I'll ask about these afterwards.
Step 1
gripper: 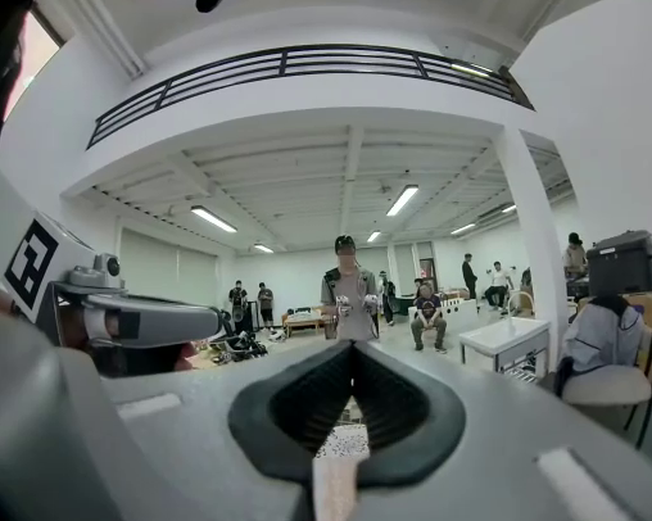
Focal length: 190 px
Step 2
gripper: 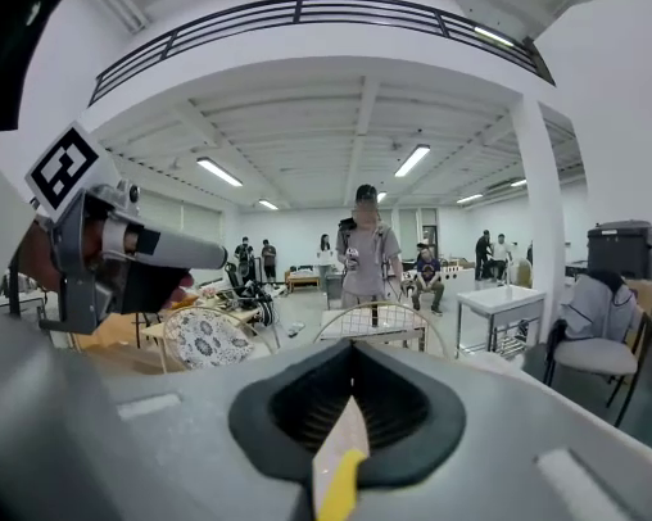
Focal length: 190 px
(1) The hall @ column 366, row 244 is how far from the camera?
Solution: approx. 164 cm
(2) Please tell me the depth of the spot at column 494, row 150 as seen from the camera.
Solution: approx. 228 cm
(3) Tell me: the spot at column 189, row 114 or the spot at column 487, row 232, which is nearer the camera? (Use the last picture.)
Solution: the spot at column 189, row 114
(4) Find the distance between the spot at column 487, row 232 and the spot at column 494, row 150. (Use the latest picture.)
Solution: approx. 288 cm
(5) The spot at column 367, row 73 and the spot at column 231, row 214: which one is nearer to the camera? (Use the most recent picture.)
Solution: the spot at column 367, row 73
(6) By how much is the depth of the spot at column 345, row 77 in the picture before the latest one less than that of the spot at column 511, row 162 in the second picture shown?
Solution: 143 cm
